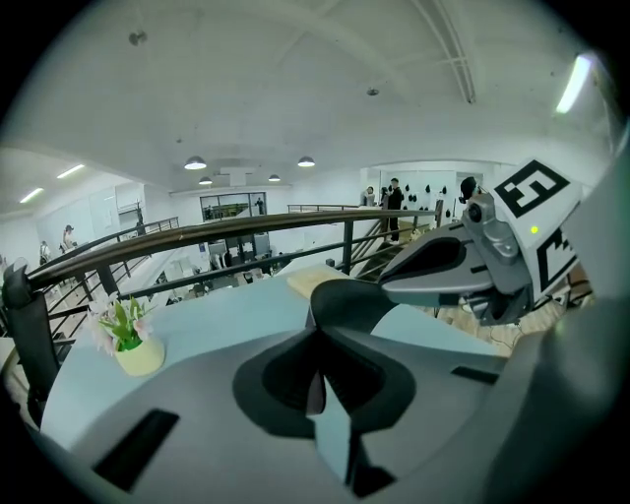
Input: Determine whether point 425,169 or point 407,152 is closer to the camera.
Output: point 407,152
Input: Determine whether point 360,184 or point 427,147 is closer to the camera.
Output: point 427,147
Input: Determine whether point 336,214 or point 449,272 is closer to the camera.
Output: point 449,272
